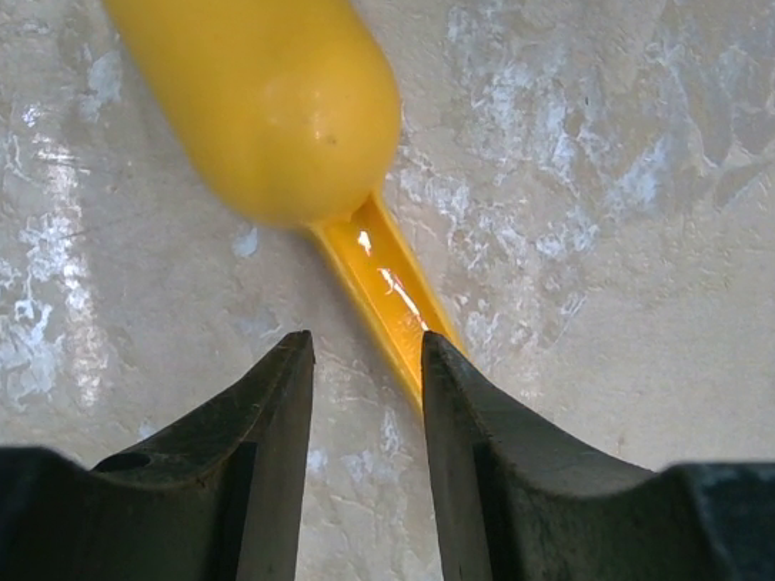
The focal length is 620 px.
* **the handle at (381, 276) lateral position vs fingertips:** Right by 0.5 centimeters.
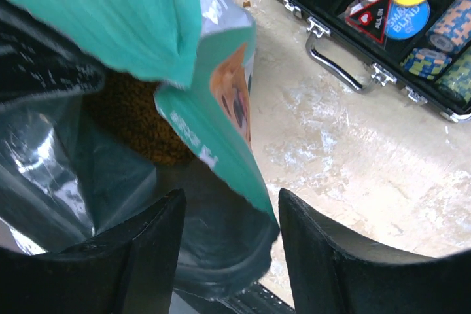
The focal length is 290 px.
* **the open poker-chip case at (453, 59) lateral position vs fingertips:** Right by 24.9 centimeters.
